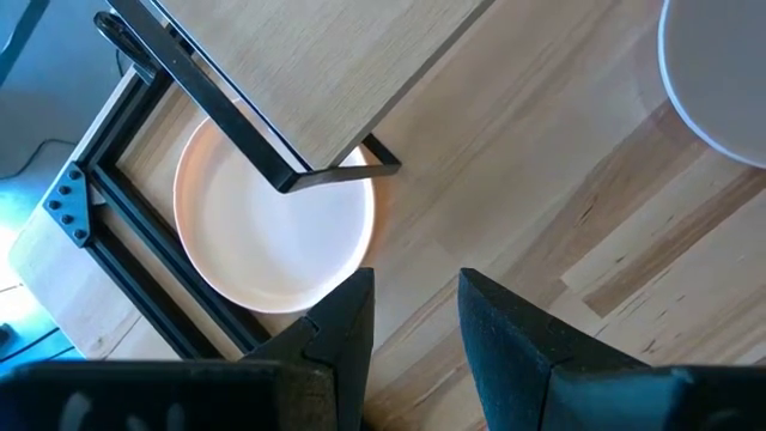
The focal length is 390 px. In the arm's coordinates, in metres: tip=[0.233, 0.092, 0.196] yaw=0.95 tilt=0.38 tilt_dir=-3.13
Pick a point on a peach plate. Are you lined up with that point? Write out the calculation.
Peach plate: at (275, 228)
Spot straight below the gripper: (460, 231)
Error right in the image ≈ -0.163 m
Error up in the image ≈ 0.003 m
Image right, in the arm's axes = (cos(yaw), sin(yaw)) = (cos(0.95), sin(0.95)) = (0.582, 0.813)
Image up, in the arm's axes = (-sin(yaw), cos(yaw)) = (-0.813, 0.582)
Move = error right × image right + error up × image up = -0.163 × (0.582, 0.813) + 0.003 × (-0.813, 0.582) = (-0.097, -0.131) m
Goal = tip + move = (0.233, 0.092) + (-0.097, -0.131) = (0.136, -0.039) m
Length of the move = √((-0.097)² + (-0.131)²) = 0.163 m
Lined up (within 0.02 m)? 0.163 ≥ 0.02, so no
